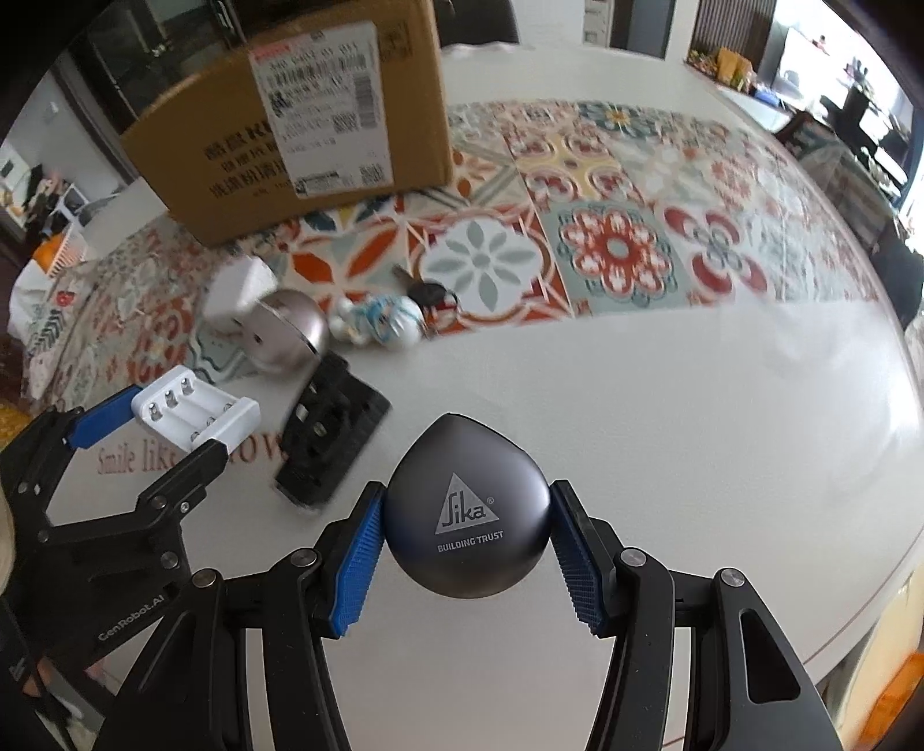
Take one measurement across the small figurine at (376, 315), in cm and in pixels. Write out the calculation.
Real size ≈ 2.4 cm
Edges: (376, 294), (376, 341)
Apparent size = 341 - 294 = 47 px
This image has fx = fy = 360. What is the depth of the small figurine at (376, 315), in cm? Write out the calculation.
Distance from the camera = focal length · real size / apparent size = 360 · 2.4 / 47 = 18.4 cm
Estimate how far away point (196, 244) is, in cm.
25.3
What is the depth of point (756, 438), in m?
0.158
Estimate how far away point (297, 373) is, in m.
0.192
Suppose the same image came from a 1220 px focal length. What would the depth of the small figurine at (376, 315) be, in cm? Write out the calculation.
Distance from the camera = focal length · real size / apparent size = 1220 · 2.4 / 47 = 62.3 cm
